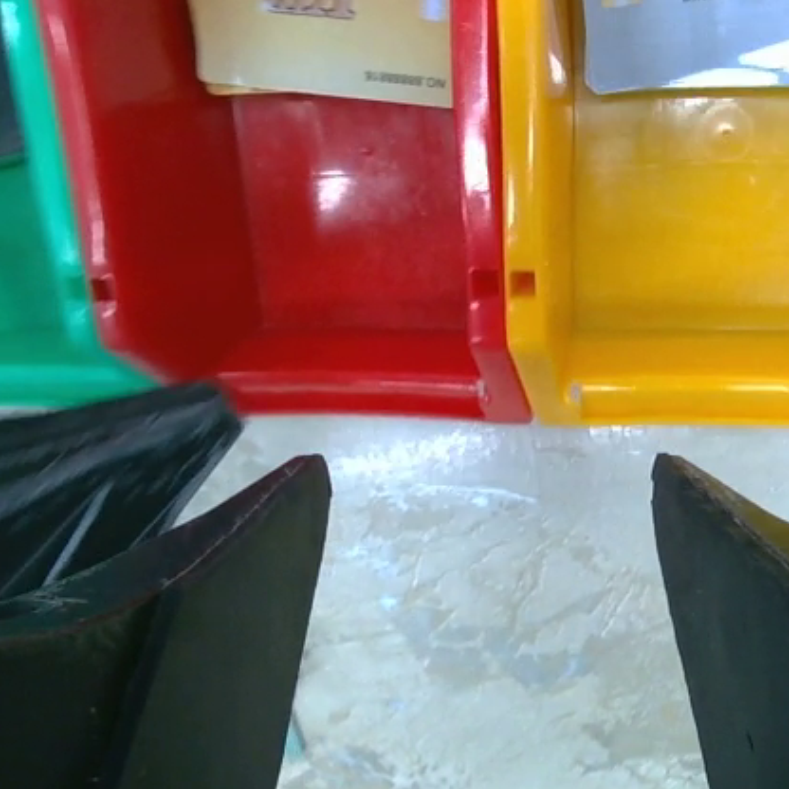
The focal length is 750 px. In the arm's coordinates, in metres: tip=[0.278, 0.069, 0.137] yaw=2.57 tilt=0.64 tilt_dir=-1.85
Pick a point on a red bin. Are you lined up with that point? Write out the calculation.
Red bin: pixel (293, 247)
Spot straight below the gripper: (539, 387)
Gap right in the image ≈ -0.102 m
Gap up in the image ≈ 0.032 m
Image right, in the arm's axes = (cos(yaw), sin(yaw)) = (cos(2.57), sin(2.57)) = (-0.841, 0.541)
Image up, in the arm's axes = (-sin(yaw), cos(yaw)) = (-0.541, -0.841)
Move = gap right × image right + gap up × image up = -0.102 × (-0.841, 0.541) + 0.032 × (-0.541, -0.841) = (0.068, -0.082) m
Goal = tip + move = (0.278, 0.069) + (0.068, -0.082) = (0.346, -0.013) m
Length of the move = √(0.068² + (-0.082)²) = 0.107 m
Lined up (within 0.02 m)? 0.107 ≥ 0.02, so no
